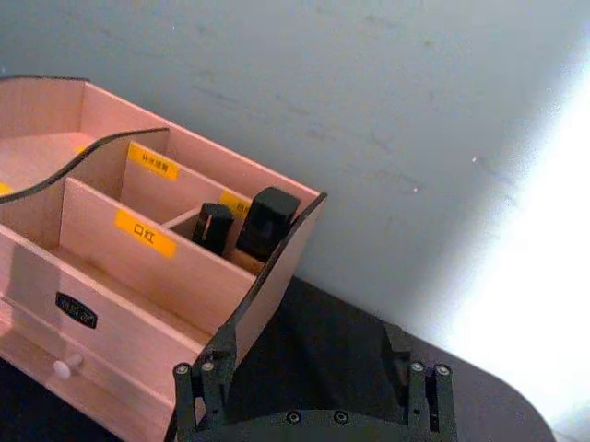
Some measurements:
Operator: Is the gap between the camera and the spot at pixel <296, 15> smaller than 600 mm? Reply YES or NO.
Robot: YES
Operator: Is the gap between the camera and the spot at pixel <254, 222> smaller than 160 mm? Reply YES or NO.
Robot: NO
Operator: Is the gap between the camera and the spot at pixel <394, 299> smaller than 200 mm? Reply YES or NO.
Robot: NO
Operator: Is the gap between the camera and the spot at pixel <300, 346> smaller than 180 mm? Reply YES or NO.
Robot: NO
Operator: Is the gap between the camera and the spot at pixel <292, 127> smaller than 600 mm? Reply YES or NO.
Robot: YES
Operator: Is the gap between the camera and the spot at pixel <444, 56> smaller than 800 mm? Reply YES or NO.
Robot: YES
